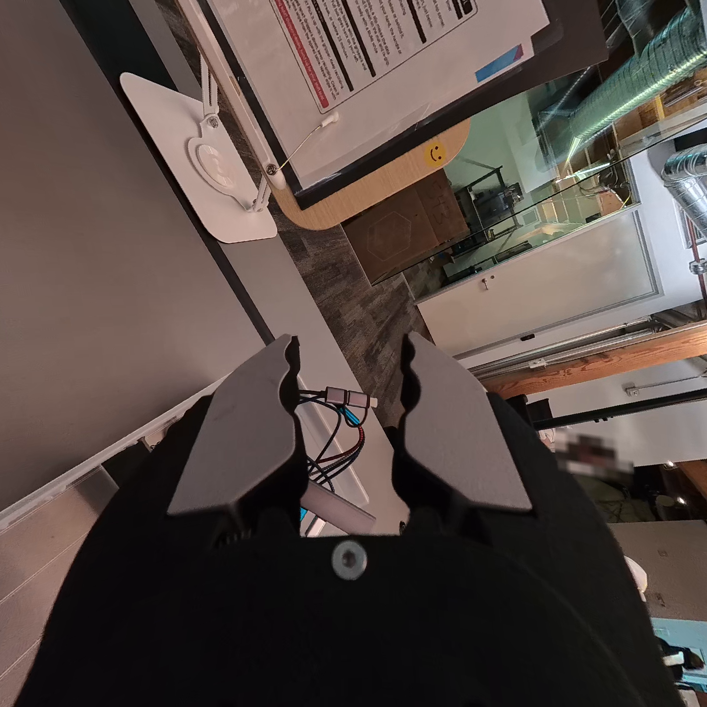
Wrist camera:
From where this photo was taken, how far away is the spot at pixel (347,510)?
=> roughly 0.25 meters
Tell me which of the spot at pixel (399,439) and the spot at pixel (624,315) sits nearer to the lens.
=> the spot at pixel (399,439)
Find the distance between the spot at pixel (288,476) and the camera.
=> roughly 0.07 meters
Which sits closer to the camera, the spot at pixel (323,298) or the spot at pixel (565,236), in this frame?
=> the spot at pixel (323,298)
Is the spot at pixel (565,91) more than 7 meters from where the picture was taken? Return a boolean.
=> false
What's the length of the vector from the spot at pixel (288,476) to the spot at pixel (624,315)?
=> roughly 4.45 meters
